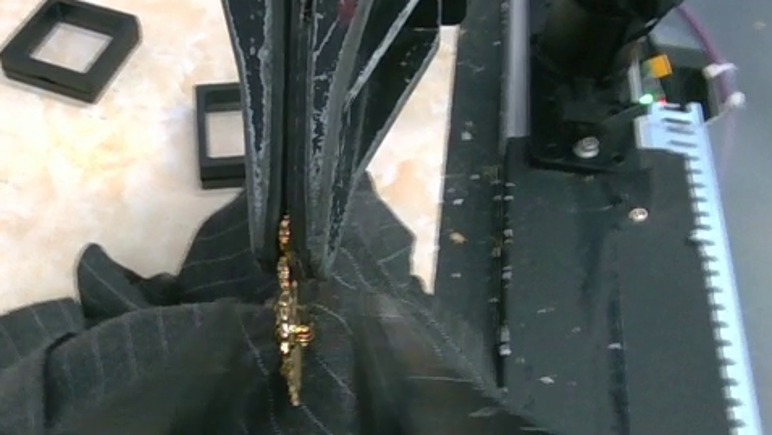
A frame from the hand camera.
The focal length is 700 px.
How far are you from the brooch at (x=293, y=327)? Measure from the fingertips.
0.5 centimetres
